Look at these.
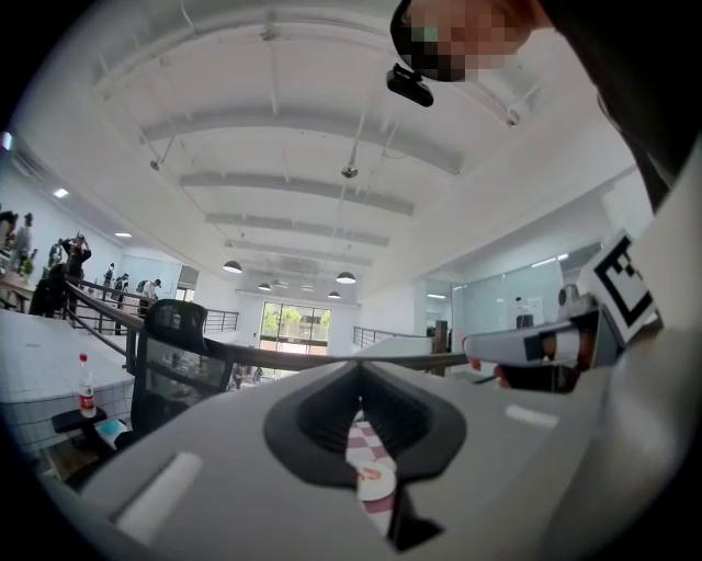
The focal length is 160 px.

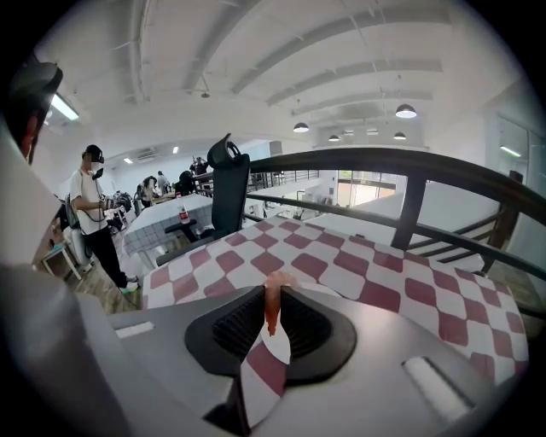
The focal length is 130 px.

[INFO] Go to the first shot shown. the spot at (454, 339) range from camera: 3.75 m.
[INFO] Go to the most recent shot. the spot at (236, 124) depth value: 3.63 m.
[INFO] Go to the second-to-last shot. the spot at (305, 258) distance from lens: 5.51 m.
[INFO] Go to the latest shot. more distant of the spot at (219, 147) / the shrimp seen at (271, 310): The spot at (219, 147).
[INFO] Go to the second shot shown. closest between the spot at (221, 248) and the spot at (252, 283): The spot at (252, 283).
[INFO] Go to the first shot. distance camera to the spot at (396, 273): 4.28 m.
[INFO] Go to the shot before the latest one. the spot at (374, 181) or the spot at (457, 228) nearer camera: The spot at (457, 228).
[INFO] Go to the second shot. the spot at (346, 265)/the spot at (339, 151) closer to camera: The spot at (346, 265).
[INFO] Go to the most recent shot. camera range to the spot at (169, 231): 0.77 m.
